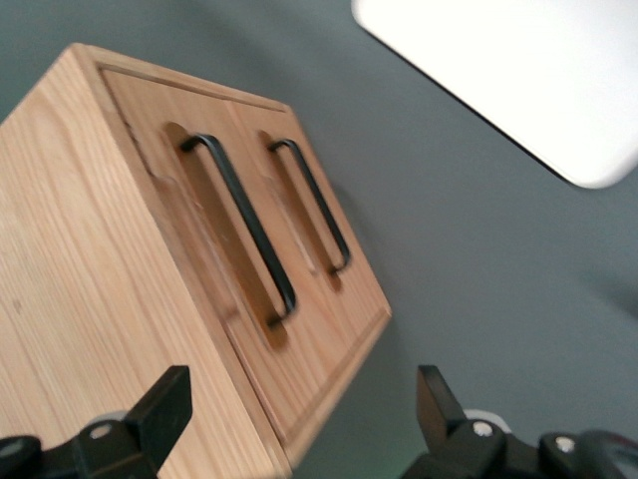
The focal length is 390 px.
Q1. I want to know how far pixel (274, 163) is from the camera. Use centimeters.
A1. 44.2

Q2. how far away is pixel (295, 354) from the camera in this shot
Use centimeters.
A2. 32.6

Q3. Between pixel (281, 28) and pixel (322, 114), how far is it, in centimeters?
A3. 13.5

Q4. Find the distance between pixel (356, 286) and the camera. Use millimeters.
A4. 493

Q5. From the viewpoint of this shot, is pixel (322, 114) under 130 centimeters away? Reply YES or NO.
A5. YES

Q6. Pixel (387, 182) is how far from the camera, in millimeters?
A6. 529

